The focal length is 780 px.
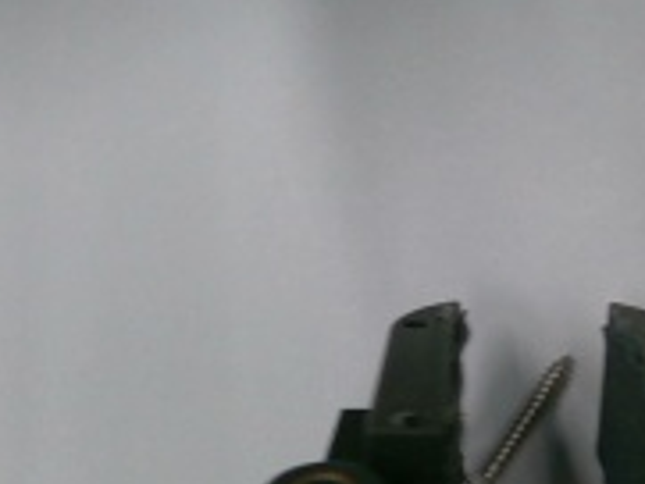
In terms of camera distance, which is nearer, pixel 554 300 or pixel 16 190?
pixel 554 300

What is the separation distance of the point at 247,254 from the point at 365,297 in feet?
0.07

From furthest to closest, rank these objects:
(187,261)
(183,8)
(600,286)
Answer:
(183,8)
(187,261)
(600,286)

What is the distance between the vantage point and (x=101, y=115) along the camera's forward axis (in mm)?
153

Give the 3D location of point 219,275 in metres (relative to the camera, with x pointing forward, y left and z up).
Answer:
(0.133, 0.016, -0.006)

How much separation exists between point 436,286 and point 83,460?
6.2 cm

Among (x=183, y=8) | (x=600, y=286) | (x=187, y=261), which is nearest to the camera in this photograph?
(x=600, y=286)

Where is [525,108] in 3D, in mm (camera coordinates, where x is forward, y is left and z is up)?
(129, -34, 23)

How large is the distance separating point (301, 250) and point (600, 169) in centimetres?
5.1

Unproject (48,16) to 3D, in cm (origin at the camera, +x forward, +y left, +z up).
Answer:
(16.7, 5.3, 4.4)

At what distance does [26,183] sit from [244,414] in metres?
0.06

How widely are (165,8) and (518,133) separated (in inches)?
2.93

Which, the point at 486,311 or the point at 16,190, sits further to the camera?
the point at 16,190

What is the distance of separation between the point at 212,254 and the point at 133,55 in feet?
0.15

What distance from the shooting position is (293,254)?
0.428ft

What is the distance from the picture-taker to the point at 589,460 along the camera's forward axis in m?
0.10

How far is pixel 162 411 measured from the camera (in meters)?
0.13

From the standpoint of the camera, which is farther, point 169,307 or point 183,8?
point 183,8

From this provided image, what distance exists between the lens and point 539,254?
118mm

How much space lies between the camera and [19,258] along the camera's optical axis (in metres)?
0.14

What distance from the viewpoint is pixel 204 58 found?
15.2cm

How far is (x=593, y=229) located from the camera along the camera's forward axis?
11.7 cm

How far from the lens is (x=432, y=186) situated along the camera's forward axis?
0.421ft
